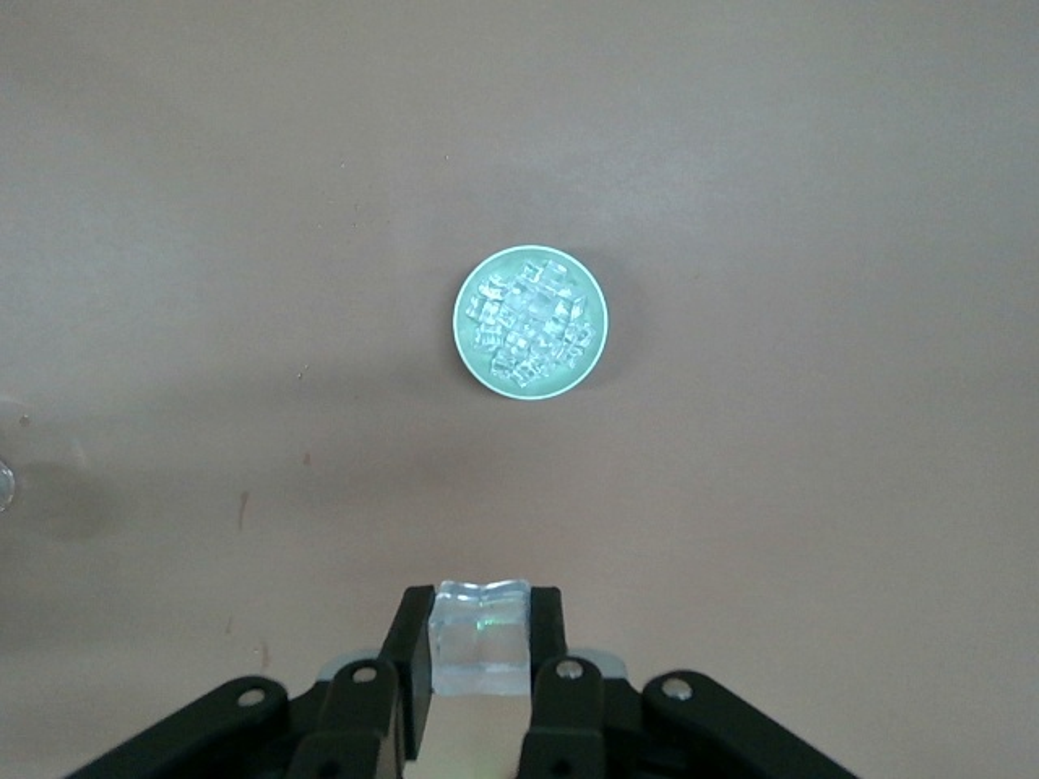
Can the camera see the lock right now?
no
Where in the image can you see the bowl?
(530,322)
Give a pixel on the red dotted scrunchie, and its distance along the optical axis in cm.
I don't see a red dotted scrunchie.
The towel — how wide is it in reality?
I'd need a view that shows the towel, and this one doesn't.
